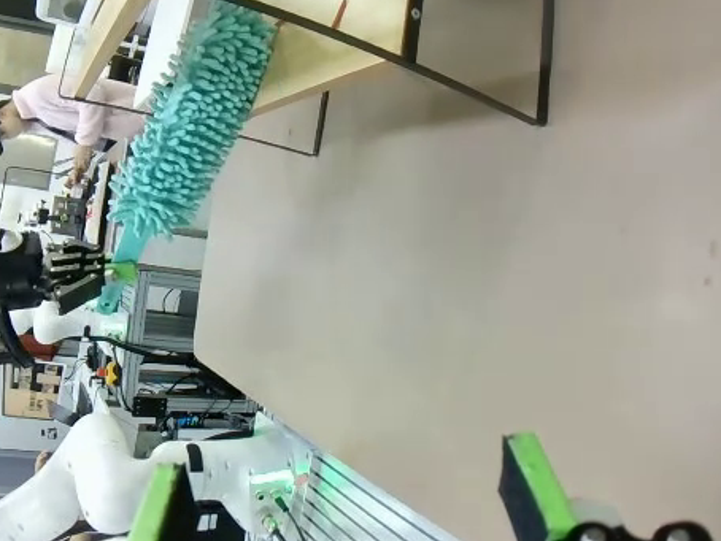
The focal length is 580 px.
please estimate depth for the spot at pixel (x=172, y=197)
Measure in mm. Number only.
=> 601
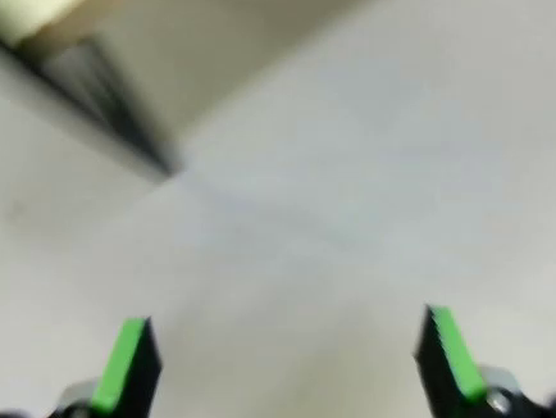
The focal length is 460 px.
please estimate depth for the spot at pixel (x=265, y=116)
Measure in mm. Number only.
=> 264
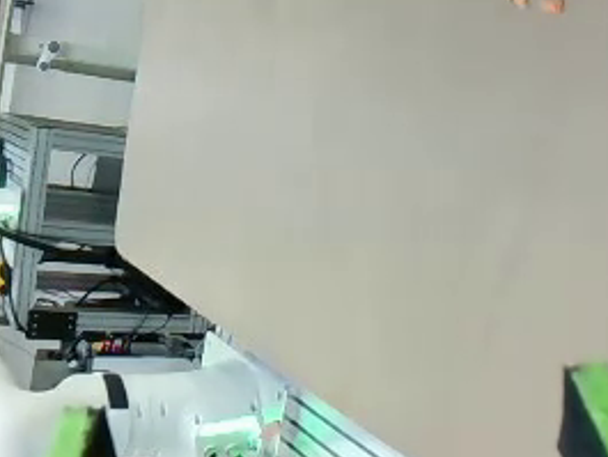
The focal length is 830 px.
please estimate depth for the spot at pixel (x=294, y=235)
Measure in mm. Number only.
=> 743
